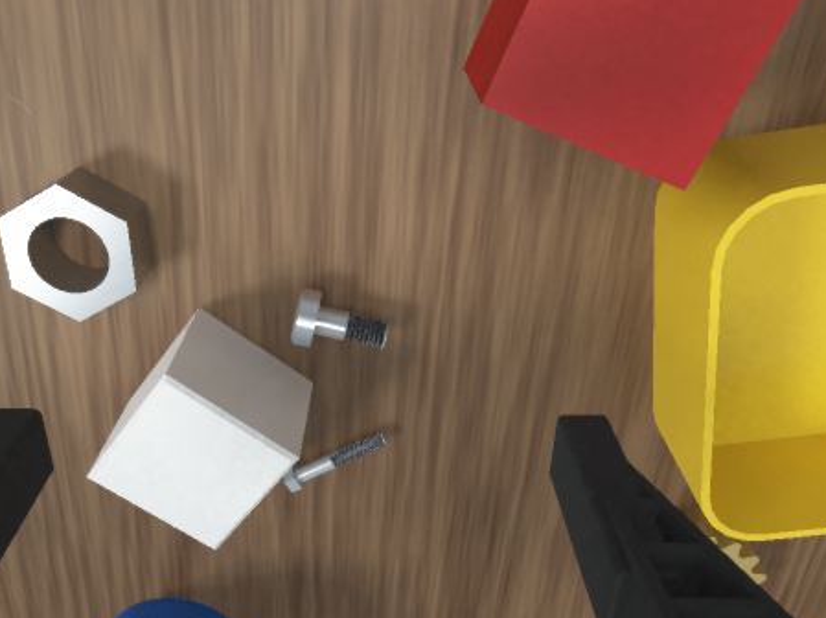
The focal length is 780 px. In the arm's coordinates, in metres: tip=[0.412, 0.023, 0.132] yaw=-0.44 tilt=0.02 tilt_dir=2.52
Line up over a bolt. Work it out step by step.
Bolt: at (333, 322)
Going straight down, the gripper lands at: (349, 179)
Offset right in the picture ≈ -0.004 m
Offset up in the picture ≈ -0.043 m
Picture right, in the arm's axes = (cos(yaw), sin(yaw)) = (cos(-0.44), sin(-0.44)) = (0.905, -0.426)
Picture up, in the arm's axes = (-sin(yaw), cos(yaw)) = (0.426, 0.905)
Move = offset right · picture right + offset up · picture up = -0.004 · (0.905, -0.426) + (-0.043) · (0.426, 0.905) = (-0.022, -0.037) m
Target = tip + move = (0.412, 0.023) + (-0.022, -0.037) = (0.390, -0.014) m
Length of the move = √((-0.022)² + (-0.037)²) = 0.043 m
Lined up already (within 0.02 m)? 0.043 ≥ 0.02, so no
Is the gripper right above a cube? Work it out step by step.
Cube: at (206, 431)
Going straight down, the gripper lands at: (349, 179)
Offset right in the picture ≈ -0.040 m
Offset up in the picture ≈ -0.063 m
Picture right, in the arm's axes = (cos(yaw), sin(yaw)) = (cos(-0.44), sin(-0.44)) = (0.905, -0.426)
Picture up, in the arm's axes = (-sin(yaw), cos(yaw)) = (0.426, 0.905)
Move = offset right · picture right + offset up · picture up = -0.040 · (0.905, -0.426) + (-0.063) · (0.426, 0.905) = (-0.063, -0.040) m
Target = tip + move = (0.412, 0.023) + (-0.063, -0.040) = (0.349, -0.017) m
Length of the move = √((-0.063)² + (-0.040)²) = 0.075 m
Lined up (within 0.02 m)? 0.075 ≥ 0.02, so no
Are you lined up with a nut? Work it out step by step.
Nut: at (56, 267)
Going straight down, the gripper lands at: (349, 179)
Offset right in the picture ≈ -0.094 m
Offset up in the picture ≈ -0.028 m
Picture right, in the arm's axes = (cos(yaw), sin(yaw)) = (cos(-0.44), sin(-0.44)) = (0.905, -0.426)
Picture up, in the arm's axes = (-sin(yaw), cos(yaw)) = (0.426, 0.905)
Move = offset right · picture right + offset up · picture up = -0.094 · (0.905, -0.426) + (-0.028) · (0.426, 0.905) = (-0.097, 0.015) m
Target = tip + move = (0.412, 0.023) + (-0.097, 0.015) = (0.315, 0.038) m
Length of the move = √((-0.097)² + 0.015²) = 0.098 m
Lined up (within 0.02 m)? 0.098 ≥ 0.02, so no
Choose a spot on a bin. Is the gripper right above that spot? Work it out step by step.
Bin: at (819, 326)
Going straight down, the gripper lands at: (349, 179)
Offset right in the picture ≈ 0.158 m
Offset up in the picture ≈ -0.045 m
Picture right, in the arm's axes = (cos(yaw), sin(yaw)) = (cos(-0.44), sin(-0.44)) = (0.905, -0.426)
Picture up, in the arm's axes = (-sin(yaw), cos(yaw)) = (0.426, 0.905)
Move = offset right · picture right + offset up · picture up = 0.158 · (0.905, -0.426) + (-0.045) · (0.426, 0.905) = (0.124, -0.108) m
Target = tip + move = (0.412, 0.023) + (0.124, -0.108) = (0.536, -0.085) m
Length of the move = √(0.124² + (-0.108)²) = 0.164 m
Lined up (within 0.02 m)? 0.164 ≥ 0.02, so no
